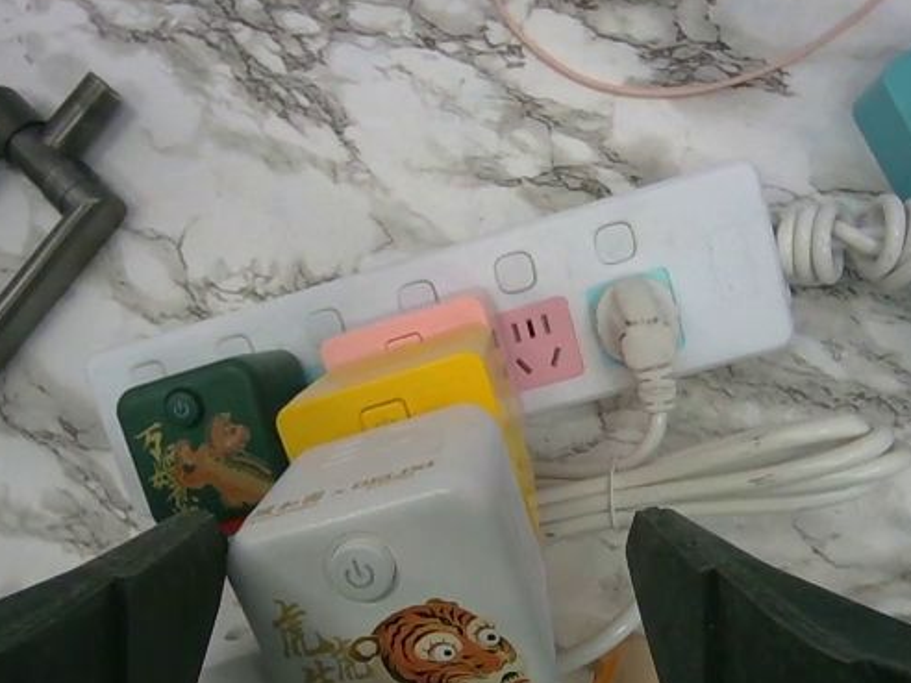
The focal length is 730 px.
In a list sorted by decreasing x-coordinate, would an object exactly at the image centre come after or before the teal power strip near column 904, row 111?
after
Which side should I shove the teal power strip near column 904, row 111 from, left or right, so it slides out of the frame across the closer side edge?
left
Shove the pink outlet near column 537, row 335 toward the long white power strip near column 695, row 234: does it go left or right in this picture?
right
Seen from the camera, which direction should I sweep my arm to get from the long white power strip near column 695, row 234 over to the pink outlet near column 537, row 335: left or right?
left
